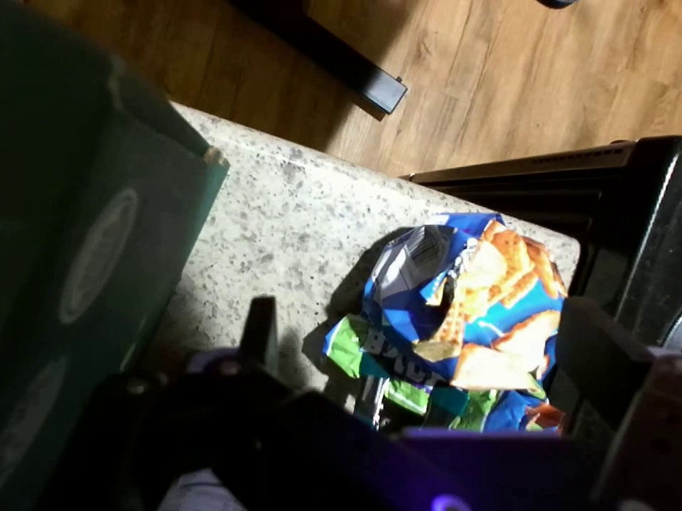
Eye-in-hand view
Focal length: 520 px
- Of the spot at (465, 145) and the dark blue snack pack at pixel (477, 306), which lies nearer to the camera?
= dark blue snack pack at pixel (477, 306)
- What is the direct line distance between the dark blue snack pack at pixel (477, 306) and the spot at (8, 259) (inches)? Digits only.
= 10.5
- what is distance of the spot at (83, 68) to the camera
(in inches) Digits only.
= 3.3
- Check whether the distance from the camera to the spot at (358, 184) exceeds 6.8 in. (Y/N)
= Y
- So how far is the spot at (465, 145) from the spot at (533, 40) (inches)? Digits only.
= 12.1
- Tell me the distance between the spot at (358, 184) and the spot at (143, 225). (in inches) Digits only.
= 9.8
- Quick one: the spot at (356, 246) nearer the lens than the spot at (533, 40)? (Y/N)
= Y
